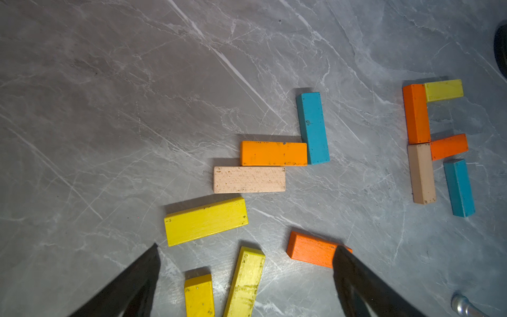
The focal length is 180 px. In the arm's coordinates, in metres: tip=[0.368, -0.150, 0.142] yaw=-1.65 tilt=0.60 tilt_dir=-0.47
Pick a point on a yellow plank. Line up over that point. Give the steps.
Yellow plank: at (199, 303)
Where the gripper would land: (223, 212)
Gap right in the image ≈ -0.024 m
Gap up in the image ≈ -0.089 m
Image right, in the arm's axes = (cos(yaw), sin(yaw)) = (cos(-1.65), sin(-1.65)) = (-0.079, -0.997)
Image up, in the arm's axes = (-sin(yaw), cos(yaw)) = (0.997, -0.079)
Move = gap right × image right + gap up × image up = -0.024 × (-0.079, -0.997) + (-0.089) × (0.997, -0.079) = (-0.087, 0.031) m
New position = tip + move = (0.368, -0.150) + (-0.087, 0.031) = (0.281, -0.119) m
Distance to move = √((-0.087)² + 0.031²) = 0.092 m
Lined up before moving (within 0.02 m)? 0.092 ≥ 0.02, so no
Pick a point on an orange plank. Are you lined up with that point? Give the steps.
Orange plank: at (309, 249)
Where the gripper would land: (223, 212)
Gap right in the image ≈ 0.108 m
Gap up in the image ≈ -0.051 m
Image right, in the arm's axes = (cos(yaw), sin(yaw)) = (cos(-1.65), sin(-1.65)) = (-0.079, -0.997)
Image up, in the arm's axes = (-sin(yaw), cos(yaw)) = (0.997, -0.079)
Move = gap right × image right + gap up × image up = 0.108 × (-0.079, -0.997) + (-0.051) × (0.997, -0.079) = (-0.059, -0.104) m
New position = tip + move = (0.368, -0.150) + (-0.059, -0.104) = (0.309, -0.254) m
Distance to move = √((-0.059)² + (-0.104)²) = 0.120 m
Lined up (within 0.02 m)? 0.120 ≥ 0.02, so no
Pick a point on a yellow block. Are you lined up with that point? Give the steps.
Yellow block: at (201, 221)
Where the gripper would land: (223, 212)
Gap right in the image ≈ -0.023 m
Gap up in the image ≈ -0.009 m
Image right, in the arm's axes = (cos(yaw), sin(yaw)) = (cos(-1.65), sin(-1.65)) = (-0.079, -0.997)
Image up, in the arm's axes = (-sin(yaw), cos(yaw)) = (0.997, -0.079)
Move = gap right × image right + gap up × image up = -0.023 × (-0.079, -0.997) + (-0.009) × (0.997, -0.079) = (-0.007, 0.024) m
New position = tip + move = (0.368, -0.150) + (-0.007, 0.024) = (0.361, -0.126) m
Distance to move = √((-0.007)² + 0.024²) = 0.025 m
Lined up (within 0.02 m)? 0.025 ≥ 0.02, so no
